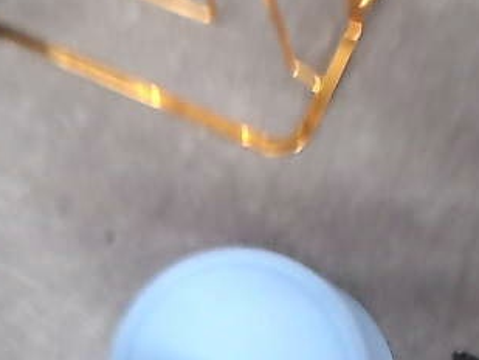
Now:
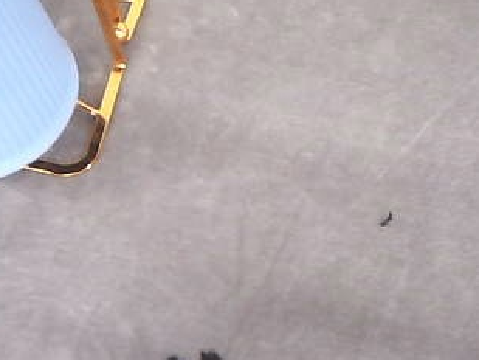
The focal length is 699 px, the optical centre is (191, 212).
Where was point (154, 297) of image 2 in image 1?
hidden
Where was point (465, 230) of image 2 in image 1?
out of view
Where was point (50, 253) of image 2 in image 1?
[238, 242]
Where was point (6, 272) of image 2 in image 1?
[189, 253]
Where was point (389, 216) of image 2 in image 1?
out of view
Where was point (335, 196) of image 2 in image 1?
out of view
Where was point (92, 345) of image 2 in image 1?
hidden
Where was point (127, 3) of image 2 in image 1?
out of view
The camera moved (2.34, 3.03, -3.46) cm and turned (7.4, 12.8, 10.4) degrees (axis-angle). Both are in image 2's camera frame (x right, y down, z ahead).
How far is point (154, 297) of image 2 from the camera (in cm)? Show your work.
Match in image 1: hidden, so can't triangulate
Estimated depth ≈ 28.8 cm
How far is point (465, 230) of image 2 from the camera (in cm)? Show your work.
Match in image 1: out of view, so can't triangulate
Estimated depth ≈ 29.3 cm
